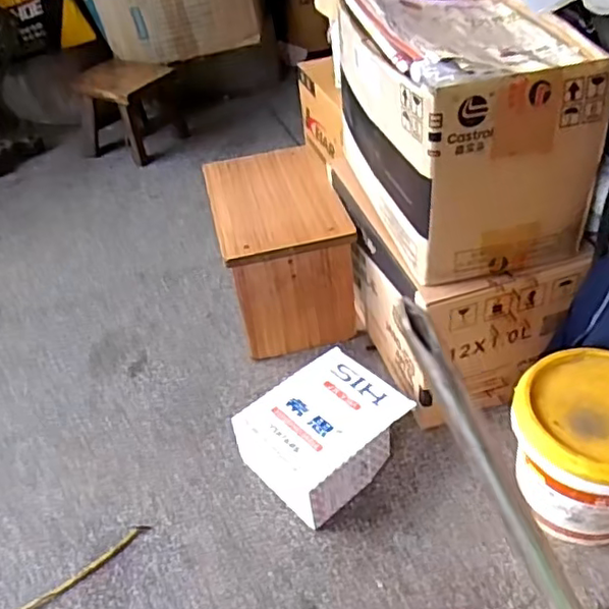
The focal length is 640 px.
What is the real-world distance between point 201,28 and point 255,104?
9.35 inches

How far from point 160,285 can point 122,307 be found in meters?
0.08

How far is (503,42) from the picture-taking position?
76.8cm

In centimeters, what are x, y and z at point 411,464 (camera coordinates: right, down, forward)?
(14.5, 21.7, 86.2)

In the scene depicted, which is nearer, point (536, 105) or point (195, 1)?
point (536, 105)

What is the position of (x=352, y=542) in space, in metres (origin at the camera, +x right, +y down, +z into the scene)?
(0.060, 0.295, 0.789)

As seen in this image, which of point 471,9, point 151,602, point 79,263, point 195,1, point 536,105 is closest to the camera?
point 536,105

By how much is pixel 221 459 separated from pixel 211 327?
28.8cm

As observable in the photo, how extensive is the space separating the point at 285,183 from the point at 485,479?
545mm

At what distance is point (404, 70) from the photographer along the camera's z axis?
69.9 cm

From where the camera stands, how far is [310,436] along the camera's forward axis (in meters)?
0.80

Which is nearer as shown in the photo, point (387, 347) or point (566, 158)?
point (566, 158)

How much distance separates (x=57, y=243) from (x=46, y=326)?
264mm

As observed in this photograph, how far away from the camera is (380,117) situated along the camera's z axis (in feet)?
2.50

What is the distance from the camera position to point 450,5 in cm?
85.3

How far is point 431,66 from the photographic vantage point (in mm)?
660

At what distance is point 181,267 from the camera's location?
1.24m

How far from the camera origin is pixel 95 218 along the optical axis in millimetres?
1403

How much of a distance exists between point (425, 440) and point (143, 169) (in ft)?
3.29

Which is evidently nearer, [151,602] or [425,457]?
[151,602]

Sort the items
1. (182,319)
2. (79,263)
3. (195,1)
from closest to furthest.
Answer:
(182,319) → (79,263) → (195,1)

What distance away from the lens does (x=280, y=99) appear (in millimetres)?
1731

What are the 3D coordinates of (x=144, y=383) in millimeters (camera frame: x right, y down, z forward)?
(-257, 126, 1020)
